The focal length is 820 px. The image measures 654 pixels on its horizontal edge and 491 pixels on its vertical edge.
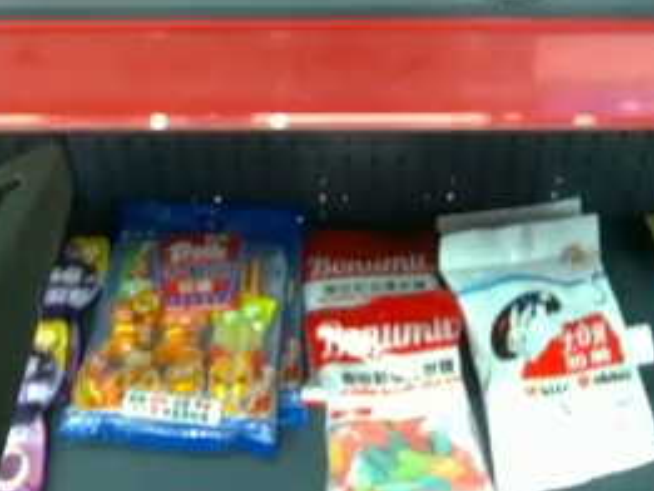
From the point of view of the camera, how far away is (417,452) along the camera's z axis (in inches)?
24.15

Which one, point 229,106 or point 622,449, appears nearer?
point 229,106

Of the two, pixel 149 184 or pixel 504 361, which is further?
pixel 149 184

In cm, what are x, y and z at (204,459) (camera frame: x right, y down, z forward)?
(-9.1, 16.0, 62.0)

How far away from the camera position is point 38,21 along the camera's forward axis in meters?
0.301

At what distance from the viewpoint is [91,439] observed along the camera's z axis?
2.070 ft

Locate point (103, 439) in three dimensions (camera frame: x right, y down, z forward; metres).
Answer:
(-0.168, 0.147, 0.629)

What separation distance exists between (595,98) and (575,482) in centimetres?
38.8

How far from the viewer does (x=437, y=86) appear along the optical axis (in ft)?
1.005

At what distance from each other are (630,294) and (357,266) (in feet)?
0.796

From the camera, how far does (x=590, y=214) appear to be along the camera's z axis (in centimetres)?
70.4

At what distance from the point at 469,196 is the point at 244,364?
0.895 ft

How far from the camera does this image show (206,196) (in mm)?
762

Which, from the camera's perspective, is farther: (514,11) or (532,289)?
(532,289)

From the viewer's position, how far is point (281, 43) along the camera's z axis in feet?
0.984

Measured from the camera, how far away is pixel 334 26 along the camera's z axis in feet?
0.977

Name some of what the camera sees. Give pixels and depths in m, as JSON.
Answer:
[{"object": "snack bags", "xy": [186, 326], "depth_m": 0.667}]

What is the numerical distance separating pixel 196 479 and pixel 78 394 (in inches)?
4.36
